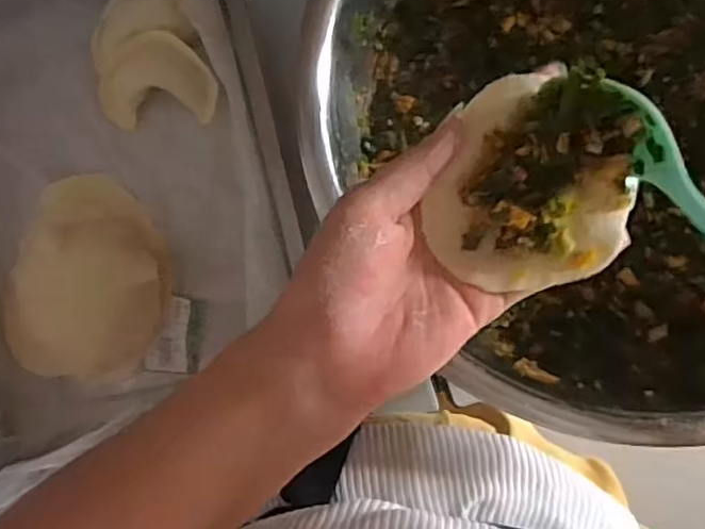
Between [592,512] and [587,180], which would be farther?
[592,512]

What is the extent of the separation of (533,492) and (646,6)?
295 millimetres

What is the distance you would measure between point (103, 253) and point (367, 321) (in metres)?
0.271

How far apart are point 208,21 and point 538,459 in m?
0.342

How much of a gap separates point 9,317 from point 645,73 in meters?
0.452

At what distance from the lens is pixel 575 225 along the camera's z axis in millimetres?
265

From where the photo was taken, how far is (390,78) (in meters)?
0.405

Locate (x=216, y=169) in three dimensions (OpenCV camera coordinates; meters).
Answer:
(-0.100, -0.068, 0.452)

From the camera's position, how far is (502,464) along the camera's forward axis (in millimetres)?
372

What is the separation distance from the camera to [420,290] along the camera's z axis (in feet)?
0.874

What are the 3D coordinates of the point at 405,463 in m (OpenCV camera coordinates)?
(0.028, 0.113, 0.360)

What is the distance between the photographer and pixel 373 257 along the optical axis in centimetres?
24.0

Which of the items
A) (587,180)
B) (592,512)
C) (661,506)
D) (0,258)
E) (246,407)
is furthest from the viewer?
(661,506)

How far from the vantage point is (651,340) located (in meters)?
0.398

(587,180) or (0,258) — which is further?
(0,258)

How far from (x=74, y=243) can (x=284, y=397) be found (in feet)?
0.869

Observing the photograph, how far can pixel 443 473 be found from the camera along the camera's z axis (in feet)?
1.180

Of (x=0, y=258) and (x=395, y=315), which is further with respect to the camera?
(x=0, y=258)

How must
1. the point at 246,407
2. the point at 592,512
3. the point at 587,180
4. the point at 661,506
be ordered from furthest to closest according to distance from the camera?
the point at 661,506, the point at 592,512, the point at 587,180, the point at 246,407

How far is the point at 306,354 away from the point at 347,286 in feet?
0.102

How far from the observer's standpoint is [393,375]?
0.250m

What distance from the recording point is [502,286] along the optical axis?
0.266 m

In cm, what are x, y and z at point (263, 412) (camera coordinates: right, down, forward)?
(-3.6, 5.9, 24.9)
